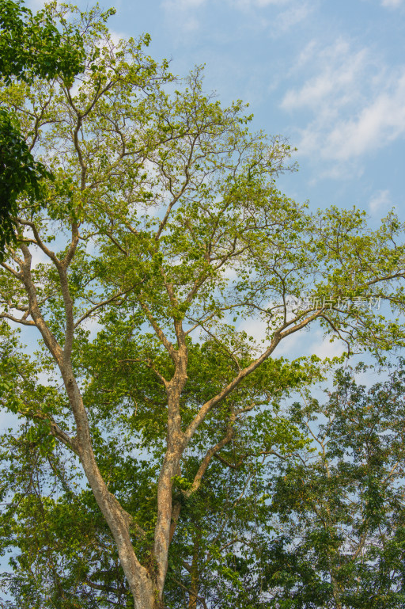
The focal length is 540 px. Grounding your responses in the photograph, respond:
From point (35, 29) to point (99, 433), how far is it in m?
9.10

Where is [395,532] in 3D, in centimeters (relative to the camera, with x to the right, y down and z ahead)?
(447, 529, 1268)

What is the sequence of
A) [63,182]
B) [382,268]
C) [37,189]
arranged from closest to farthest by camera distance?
1. [37,189]
2. [63,182]
3. [382,268]

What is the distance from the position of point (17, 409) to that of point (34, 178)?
3024mm

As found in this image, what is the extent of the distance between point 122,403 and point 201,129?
714 cm

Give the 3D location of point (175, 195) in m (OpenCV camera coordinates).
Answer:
(-0.70, -2.79, 13.90)

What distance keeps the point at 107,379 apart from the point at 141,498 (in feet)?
9.75

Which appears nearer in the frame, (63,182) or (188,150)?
(63,182)

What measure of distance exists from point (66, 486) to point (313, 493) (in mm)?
6001

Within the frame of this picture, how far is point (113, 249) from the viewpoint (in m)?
13.5

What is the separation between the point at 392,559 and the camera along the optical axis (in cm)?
1143

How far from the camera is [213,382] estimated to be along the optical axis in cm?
1385

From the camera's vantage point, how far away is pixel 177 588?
12208 mm

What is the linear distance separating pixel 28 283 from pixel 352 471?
957cm

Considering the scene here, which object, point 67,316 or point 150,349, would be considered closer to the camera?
point 67,316

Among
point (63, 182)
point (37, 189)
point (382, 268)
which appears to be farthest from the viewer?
point (382, 268)

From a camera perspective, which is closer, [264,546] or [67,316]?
[67,316]

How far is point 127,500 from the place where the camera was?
13.4m

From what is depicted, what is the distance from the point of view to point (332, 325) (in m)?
12.5

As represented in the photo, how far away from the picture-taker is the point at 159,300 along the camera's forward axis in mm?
13024

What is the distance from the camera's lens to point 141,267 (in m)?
11.2

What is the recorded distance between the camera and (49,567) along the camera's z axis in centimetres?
1178

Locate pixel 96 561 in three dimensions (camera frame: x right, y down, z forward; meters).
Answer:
(-2.44, 5.93, 12.58)
